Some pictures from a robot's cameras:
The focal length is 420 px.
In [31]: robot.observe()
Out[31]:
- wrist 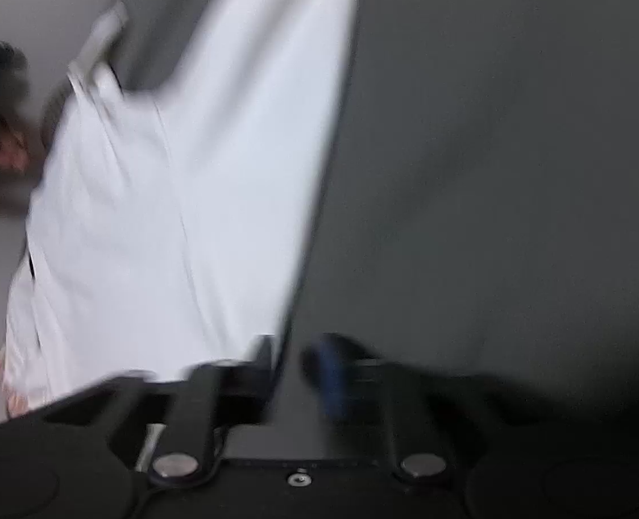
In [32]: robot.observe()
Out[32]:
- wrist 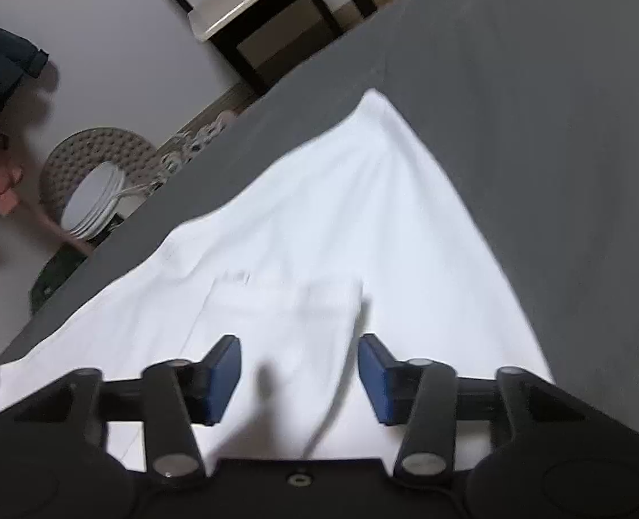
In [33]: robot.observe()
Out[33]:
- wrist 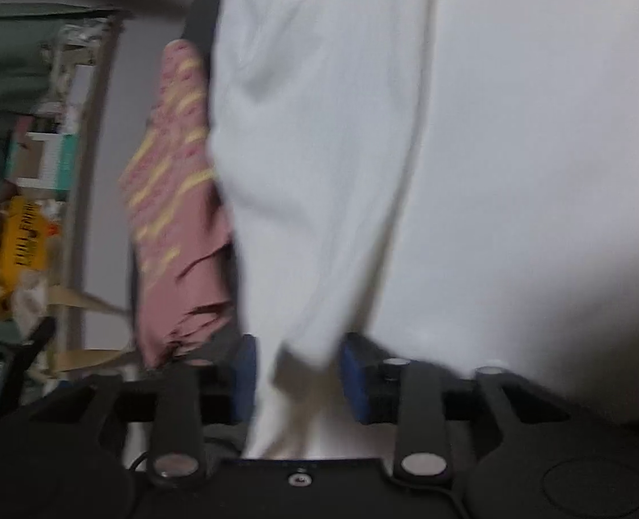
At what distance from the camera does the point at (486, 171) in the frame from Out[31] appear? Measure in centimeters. 10.4cm.
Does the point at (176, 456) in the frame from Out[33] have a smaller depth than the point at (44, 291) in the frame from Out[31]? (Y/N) Y.
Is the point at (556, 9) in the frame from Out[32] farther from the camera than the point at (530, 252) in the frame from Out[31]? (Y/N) Y.
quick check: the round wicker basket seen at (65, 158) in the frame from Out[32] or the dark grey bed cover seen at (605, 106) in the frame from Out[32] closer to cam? The dark grey bed cover.
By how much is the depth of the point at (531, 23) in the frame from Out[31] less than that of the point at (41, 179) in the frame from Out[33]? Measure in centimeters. 77.3cm.
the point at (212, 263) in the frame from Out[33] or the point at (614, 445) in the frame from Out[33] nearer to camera The point at (614, 445) in the frame from Out[33].
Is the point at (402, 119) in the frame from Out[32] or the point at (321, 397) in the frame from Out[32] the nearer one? The point at (321, 397) in the frame from Out[32].
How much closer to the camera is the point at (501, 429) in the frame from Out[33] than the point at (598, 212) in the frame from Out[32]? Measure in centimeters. 6.2cm.
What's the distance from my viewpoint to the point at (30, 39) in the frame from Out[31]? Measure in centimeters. 117.4cm.
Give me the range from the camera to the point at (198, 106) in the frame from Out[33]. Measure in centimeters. 30.1cm.
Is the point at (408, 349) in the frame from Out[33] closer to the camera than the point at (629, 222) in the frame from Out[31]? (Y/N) N.
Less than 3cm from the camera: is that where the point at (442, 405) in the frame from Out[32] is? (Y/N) N.
